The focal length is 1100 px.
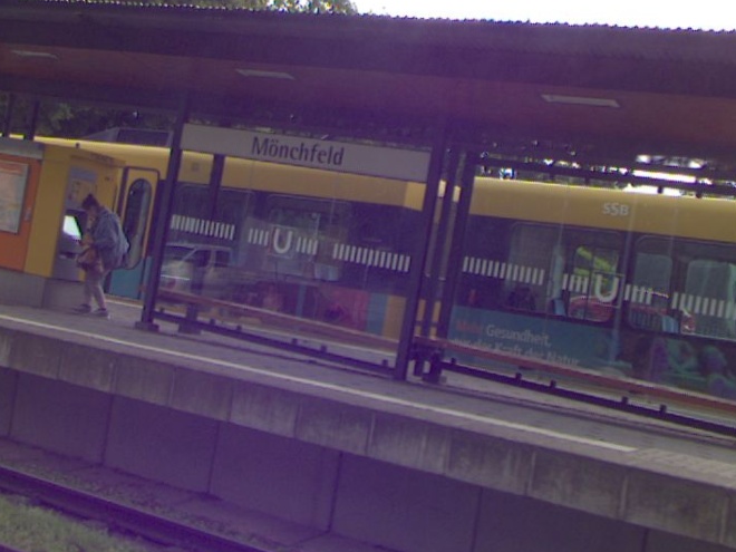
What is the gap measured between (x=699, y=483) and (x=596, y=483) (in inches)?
24.8

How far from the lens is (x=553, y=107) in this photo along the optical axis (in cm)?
969

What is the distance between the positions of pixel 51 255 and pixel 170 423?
15.1 feet

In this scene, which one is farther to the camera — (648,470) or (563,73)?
(563,73)

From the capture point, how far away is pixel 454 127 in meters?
10.9

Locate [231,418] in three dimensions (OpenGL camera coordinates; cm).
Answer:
(-104, -104, -833)

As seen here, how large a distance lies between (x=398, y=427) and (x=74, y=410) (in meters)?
3.78

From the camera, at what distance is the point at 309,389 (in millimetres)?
8259

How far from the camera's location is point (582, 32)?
8.38 m

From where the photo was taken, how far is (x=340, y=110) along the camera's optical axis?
457 inches

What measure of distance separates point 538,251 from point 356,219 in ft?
9.25

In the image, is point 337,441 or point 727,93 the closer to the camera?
point 337,441

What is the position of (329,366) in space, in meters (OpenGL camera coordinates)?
(-0.41, -0.89, -11.43)

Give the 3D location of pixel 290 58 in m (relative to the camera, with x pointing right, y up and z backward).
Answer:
(-0.74, 1.98, -10.36)

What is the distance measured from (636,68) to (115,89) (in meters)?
6.85

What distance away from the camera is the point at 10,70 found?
1385cm

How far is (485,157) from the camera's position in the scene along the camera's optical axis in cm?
1146

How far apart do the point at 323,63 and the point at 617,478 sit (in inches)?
194

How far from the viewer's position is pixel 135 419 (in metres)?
9.67

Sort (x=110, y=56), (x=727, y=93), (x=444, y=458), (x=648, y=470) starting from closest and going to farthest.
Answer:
(x=648, y=470), (x=444, y=458), (x=727, y=93), (x=110, y=56)

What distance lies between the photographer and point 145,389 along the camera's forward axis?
344 inches

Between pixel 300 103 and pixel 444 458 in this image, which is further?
pixel 300 103

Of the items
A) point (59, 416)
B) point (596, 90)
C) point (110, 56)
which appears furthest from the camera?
point (110, 56)
